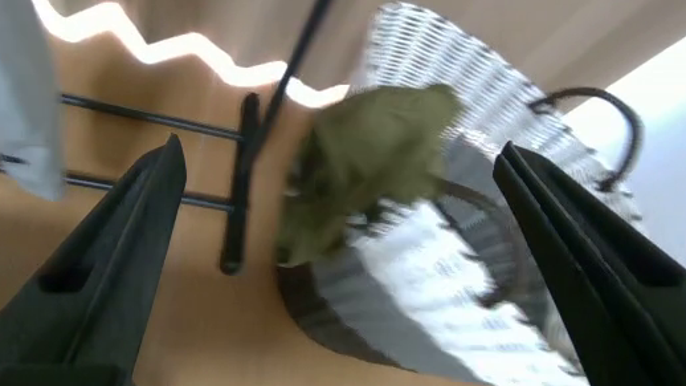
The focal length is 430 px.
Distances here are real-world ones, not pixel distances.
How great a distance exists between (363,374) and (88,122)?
657 millimetres

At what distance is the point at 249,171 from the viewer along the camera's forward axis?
0.78m

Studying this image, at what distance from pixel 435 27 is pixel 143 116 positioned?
0.51 meters

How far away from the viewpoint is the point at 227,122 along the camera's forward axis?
2.650ft

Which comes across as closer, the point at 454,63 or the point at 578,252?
the point at 578,252

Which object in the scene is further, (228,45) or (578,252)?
(228,45)

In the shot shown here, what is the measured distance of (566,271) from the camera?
0.404 feet

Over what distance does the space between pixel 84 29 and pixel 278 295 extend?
59.8 cm

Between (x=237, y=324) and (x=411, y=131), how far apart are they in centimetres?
48.5

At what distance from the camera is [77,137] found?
2.227ft

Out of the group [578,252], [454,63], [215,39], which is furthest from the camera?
[215,39]

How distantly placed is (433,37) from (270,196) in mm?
407

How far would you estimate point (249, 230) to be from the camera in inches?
30.33

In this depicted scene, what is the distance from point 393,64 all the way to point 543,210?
54.4 centimetres

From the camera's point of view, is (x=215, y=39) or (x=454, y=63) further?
(x=215, y=39)

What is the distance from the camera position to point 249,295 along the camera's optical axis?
0.73 metres

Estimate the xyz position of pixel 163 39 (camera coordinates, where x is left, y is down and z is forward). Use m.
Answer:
(0.350, -0.300, 0.797)

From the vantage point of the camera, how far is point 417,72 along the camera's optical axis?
64.2 centimetres

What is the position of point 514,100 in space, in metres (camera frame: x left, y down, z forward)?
(-0.237, -0.129, 0.606)

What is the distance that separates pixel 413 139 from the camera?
39.0 centimetres

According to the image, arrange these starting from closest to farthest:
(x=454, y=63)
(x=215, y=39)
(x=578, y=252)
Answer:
(x=578, y=252) → (x=454, y=63) → (x=215, y=39)

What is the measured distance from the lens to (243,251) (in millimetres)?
738

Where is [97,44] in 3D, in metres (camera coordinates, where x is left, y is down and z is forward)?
(0.449, -0.271, 0.735)
